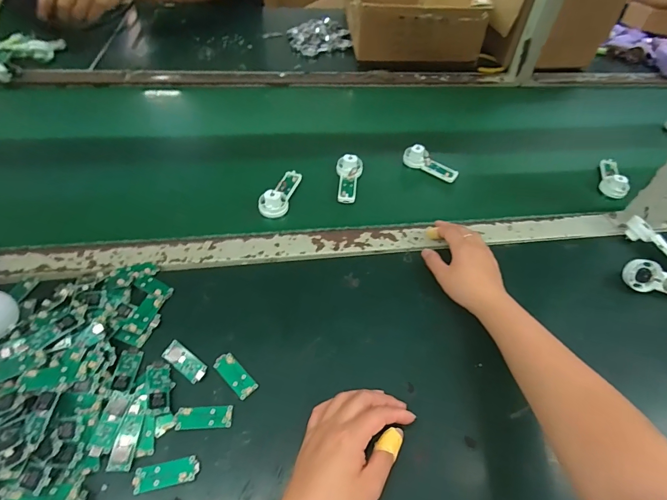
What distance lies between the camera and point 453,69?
0.81m

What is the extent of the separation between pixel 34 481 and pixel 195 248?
261mm

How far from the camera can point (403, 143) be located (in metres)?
0.64

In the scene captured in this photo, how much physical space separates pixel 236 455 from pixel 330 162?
0.42 m

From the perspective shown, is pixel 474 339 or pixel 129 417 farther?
pixel 474 339

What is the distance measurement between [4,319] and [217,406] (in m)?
0.24

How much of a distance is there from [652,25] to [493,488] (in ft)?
3.92

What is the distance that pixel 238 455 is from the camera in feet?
1.13

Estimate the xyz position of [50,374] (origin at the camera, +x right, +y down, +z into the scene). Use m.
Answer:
(-0.252, 0.111, 0.357)

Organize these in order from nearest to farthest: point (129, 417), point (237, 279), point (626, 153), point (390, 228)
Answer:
point (129, 417) < point (237, 279) < point (390, 228) < point (626, 153)

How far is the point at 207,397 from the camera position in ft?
1.23

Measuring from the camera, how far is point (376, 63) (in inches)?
31.67

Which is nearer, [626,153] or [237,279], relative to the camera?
[237,279]

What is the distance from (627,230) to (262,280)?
51.4cm

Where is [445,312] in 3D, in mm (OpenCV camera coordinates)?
(131, 73, 432)

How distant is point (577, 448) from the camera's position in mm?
271

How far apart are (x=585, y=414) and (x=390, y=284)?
0.778 feet

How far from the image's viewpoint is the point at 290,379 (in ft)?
1.26

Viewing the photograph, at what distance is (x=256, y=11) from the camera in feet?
3.67

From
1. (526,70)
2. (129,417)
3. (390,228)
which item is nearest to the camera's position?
(129,417)

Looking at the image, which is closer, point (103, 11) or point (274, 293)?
point (274, 293)

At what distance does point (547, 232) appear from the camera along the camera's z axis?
51.3cm

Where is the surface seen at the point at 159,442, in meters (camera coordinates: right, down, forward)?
(-0.155, 0.173, 0.351)
